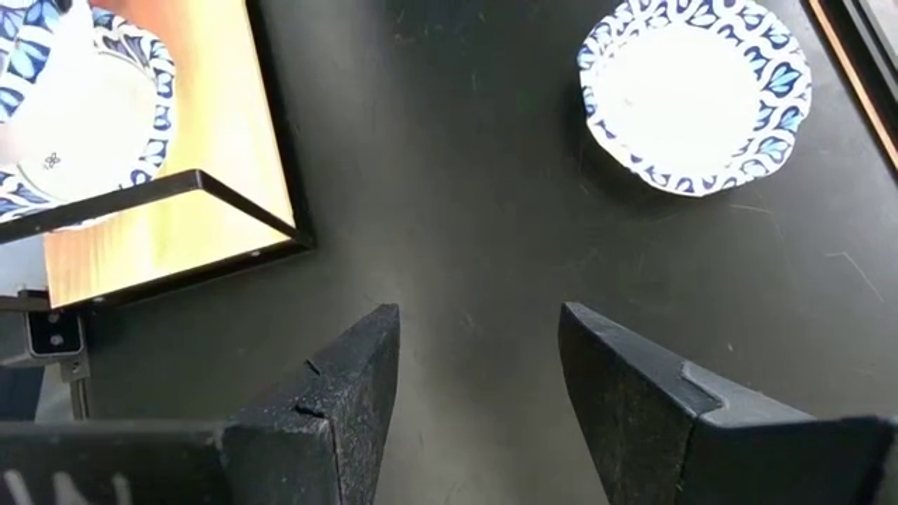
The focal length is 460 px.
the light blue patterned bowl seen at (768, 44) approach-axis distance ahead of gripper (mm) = 318
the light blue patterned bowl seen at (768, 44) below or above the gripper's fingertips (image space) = above
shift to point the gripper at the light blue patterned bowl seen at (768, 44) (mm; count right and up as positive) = +256, +85
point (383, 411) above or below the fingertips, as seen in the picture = below
